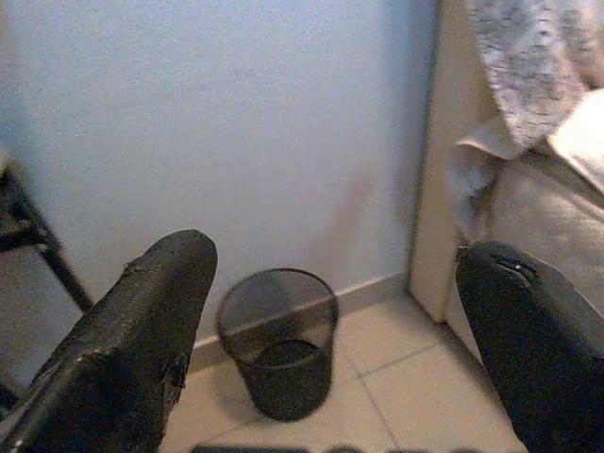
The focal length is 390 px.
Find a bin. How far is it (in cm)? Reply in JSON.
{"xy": [277, 340], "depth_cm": 95.2}
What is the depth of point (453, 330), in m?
0.915
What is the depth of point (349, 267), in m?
0.932
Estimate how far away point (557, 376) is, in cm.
6.5
